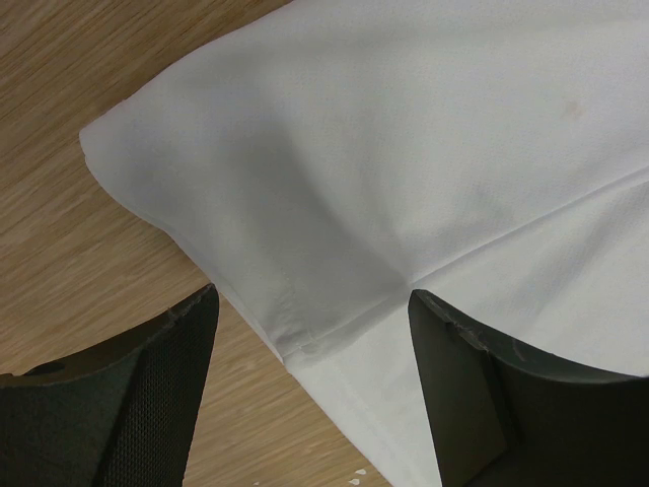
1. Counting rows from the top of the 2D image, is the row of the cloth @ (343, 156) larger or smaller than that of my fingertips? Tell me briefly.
The row number is smaller for the cloth @ (343, 156).
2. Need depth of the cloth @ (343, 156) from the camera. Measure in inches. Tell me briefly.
It's about 5.6 inches away.
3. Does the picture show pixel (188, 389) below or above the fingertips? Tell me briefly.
Pixel (188, 389) appears below the fingertips in the picture.
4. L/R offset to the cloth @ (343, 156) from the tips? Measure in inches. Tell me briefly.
From here, 0.4 inches right.
